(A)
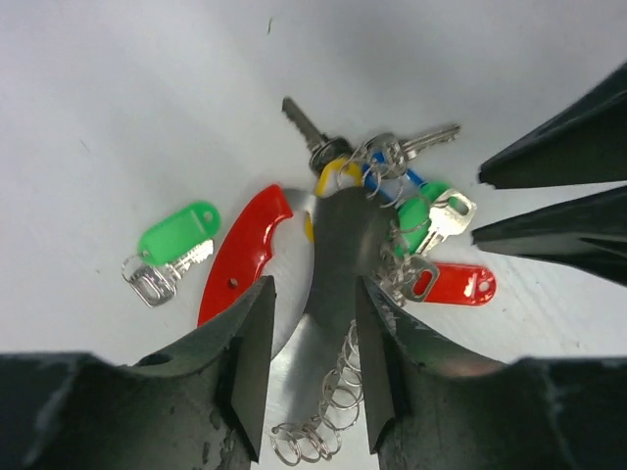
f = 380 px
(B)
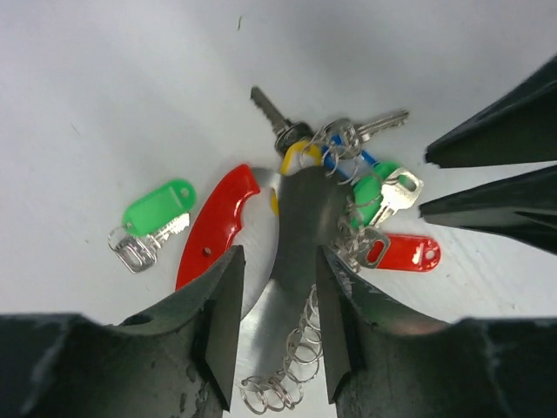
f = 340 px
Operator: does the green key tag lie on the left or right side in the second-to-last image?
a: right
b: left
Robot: b: left
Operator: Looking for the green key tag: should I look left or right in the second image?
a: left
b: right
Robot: a: left
